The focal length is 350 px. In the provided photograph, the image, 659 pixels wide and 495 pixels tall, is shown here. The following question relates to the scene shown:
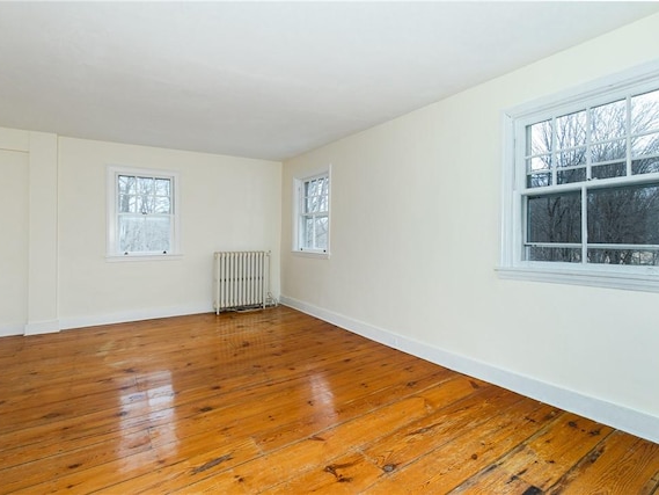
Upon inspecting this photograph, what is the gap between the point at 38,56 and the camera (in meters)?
2.46

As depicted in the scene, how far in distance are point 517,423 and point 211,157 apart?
5.06 meters

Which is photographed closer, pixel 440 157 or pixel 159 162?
pixel 440 157

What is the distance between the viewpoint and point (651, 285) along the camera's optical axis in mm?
1981

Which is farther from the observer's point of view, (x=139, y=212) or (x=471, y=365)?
(x=139, y=212)

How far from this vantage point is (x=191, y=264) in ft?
17.5

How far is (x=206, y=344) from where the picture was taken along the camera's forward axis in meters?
3.86

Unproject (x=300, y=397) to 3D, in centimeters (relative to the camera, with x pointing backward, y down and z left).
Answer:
(-261, 111, 21)

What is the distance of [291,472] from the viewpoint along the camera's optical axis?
1.77 meters

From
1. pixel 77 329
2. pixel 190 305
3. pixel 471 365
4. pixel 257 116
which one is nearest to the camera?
pixel 471 365

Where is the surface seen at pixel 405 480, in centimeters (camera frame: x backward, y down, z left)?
(-170, 114, -37)

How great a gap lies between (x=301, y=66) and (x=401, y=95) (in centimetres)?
99

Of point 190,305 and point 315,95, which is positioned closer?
point 315,95

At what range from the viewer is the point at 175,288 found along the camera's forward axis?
524cm

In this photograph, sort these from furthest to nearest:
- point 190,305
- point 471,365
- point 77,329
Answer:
point 190,305 > point 77,329 > point 471,365

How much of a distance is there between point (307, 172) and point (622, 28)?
12.7ft

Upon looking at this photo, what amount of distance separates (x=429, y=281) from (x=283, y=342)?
1.76 meters

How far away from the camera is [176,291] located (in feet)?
17.2

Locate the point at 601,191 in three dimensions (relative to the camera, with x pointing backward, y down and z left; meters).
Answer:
(-2.26, -0.36, -1.78)

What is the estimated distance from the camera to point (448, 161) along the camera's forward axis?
314 cm

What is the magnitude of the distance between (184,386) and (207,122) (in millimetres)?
2694

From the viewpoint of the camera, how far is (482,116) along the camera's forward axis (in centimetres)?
286

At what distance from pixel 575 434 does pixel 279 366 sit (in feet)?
7.35
